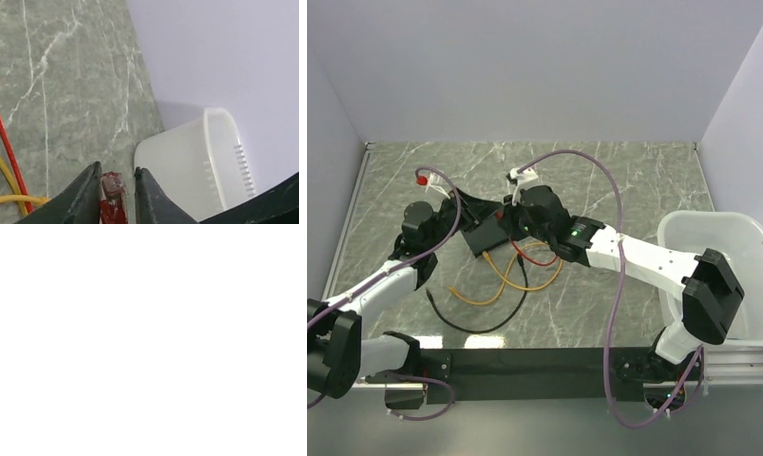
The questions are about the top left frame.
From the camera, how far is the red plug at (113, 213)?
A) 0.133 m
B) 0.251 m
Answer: A)
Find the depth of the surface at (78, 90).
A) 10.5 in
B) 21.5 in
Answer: B)
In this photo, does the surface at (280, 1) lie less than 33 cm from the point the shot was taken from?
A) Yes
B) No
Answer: B)
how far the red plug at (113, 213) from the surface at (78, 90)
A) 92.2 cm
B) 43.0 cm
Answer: B)
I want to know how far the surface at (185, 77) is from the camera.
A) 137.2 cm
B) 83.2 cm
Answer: B)
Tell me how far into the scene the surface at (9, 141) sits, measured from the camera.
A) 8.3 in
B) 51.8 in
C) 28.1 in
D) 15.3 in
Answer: D)
